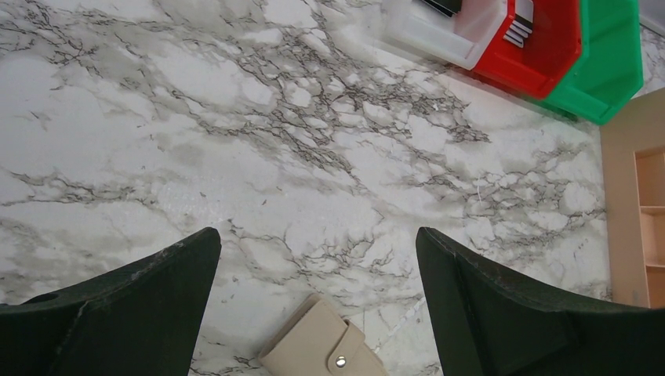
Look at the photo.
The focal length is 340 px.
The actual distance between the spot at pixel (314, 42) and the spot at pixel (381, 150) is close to 13.9 centimetres.
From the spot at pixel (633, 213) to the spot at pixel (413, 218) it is 34.4 centimetres.
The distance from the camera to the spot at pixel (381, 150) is 38.0 centimetres.
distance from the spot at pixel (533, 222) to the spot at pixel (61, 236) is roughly 51.1 centimetres
